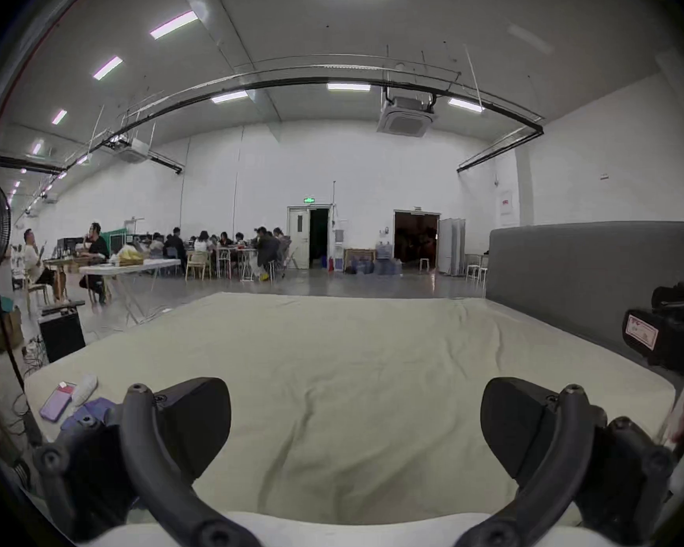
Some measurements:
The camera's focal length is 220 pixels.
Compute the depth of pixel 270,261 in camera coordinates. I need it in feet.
16.0 ft
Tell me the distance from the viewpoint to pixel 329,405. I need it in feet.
1.4 ft
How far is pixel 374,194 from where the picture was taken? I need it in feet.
22.9 ft
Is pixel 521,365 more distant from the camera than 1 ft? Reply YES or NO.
YES
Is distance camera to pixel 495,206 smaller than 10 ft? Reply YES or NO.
NO
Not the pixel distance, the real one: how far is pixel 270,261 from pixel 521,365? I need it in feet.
16.1 ft
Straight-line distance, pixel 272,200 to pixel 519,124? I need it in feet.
29.4 ft
